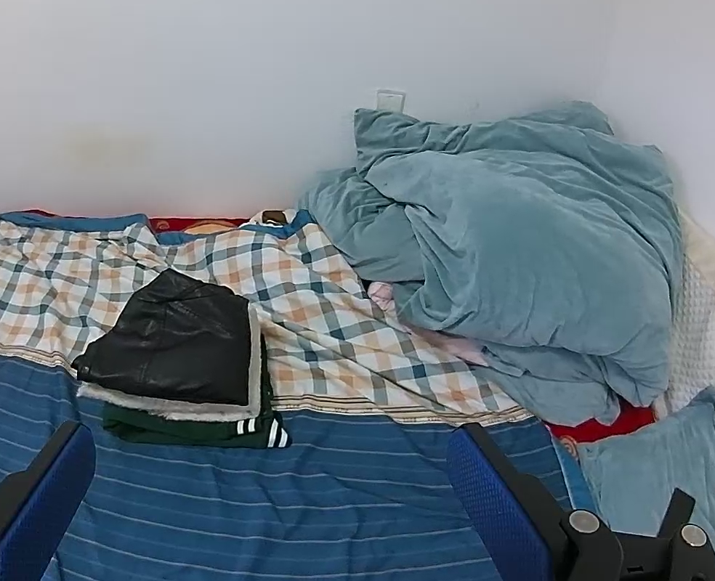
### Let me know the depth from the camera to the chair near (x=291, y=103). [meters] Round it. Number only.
no chair visible

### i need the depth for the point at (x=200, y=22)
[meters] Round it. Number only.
0.94

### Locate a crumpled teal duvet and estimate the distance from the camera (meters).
(x=513, y=250), 0.79 metres

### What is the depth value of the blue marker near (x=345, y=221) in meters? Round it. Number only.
not in frame

